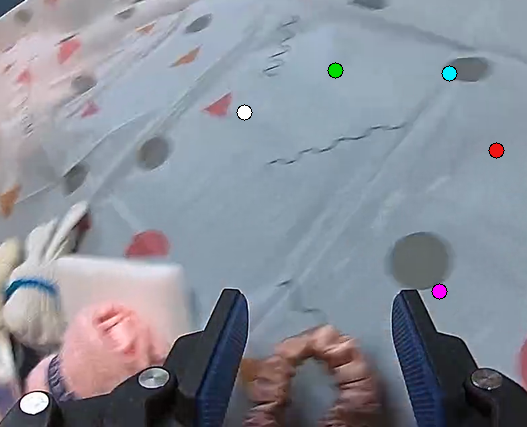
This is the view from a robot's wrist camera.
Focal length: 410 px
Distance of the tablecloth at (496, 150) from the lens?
~0.20 m

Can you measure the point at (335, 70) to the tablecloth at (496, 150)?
~0.13 m

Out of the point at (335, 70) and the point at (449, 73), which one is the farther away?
the point at (335, 70)

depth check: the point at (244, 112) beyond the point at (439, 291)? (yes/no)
yes

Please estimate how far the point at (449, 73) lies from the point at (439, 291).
~0.15 m

